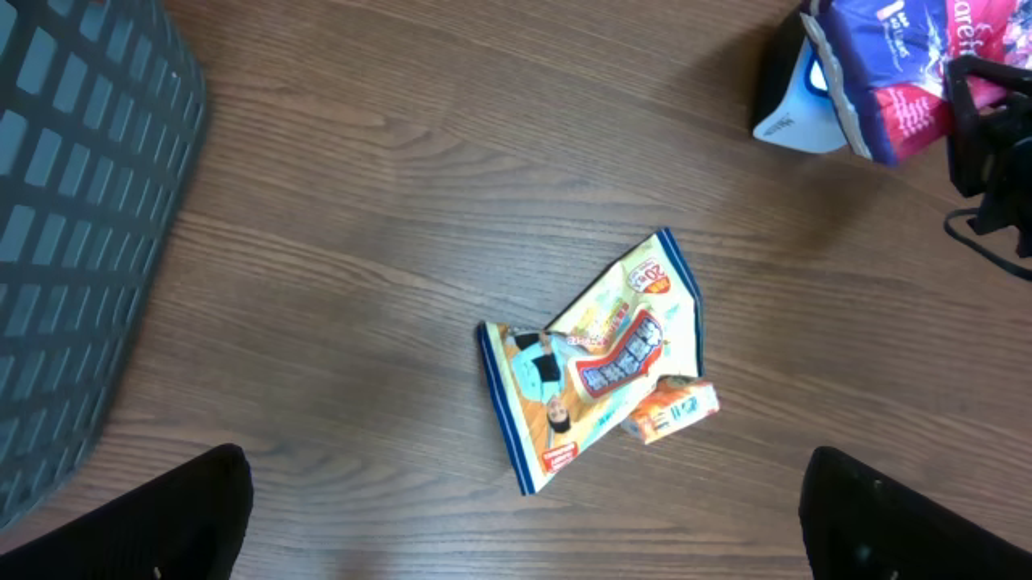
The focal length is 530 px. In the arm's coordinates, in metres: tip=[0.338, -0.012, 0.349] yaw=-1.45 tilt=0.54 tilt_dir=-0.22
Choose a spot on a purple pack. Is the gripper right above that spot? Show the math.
Purple pack: pixel (887, 41)
Spot straight below the gripper: (434, 352)
Error right in the image ≈ 0.279 m
Error up in the image ≈ 0.210 m
Image right, in the arm's axes = (cos(yaw), sin(yaw)) = (cos(-1.45), sin(-1.45)) = (0.121, -0.993)
Image up, in the arm's axes = (-sin(yaw), cos(yaw)) = (0.993, 0.121)
Move = error right * image right + error up * image up = 0.279 * (0.121, -0.993) + 0.210 * (0.993, 0.121) = (0.242, -0.252) m
Target = tip + move = (0.338, -0.012) + (0.242, -0.252) = (0.580, -0.264) m
Length of the move = sqrt(0.242^2 + (-0.252)^2) = 0.349 m
Lined up (within 0.02 m)? 0.349 >= 0.02, so no
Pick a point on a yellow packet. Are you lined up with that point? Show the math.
Yellow packet: pixel (574, 371)
Spot straight below the gripper: (434, 352)
Error right in the image ≈ 0.109 m
Error up in the image ≈ -0.013 m
Image right, in the arm's axes = (cos(yaw), sin(yaw)) = (cos(-1.45), sin(-1.45)) = (0.121, -0.993)
Image up, in the arm's axes = (-sin(yaw), cos(yaw)) = (0.993, 0.121)
Move = error right * image right + error up * image up = 0.109 * (0.121, -0.993) + (-0.013) * (0.993, 0.121) = (0.000, -0.110) m
Target = tip + move = (0.338, -0.012) + (0.000, -0.110) = (0.338, -0.122) m
Length of the move = sqrt(0.000^2 + (-0.110)^2) = 0.110 m
Lined up (within 0.02 m)? 0.110 >= 0.02, so no
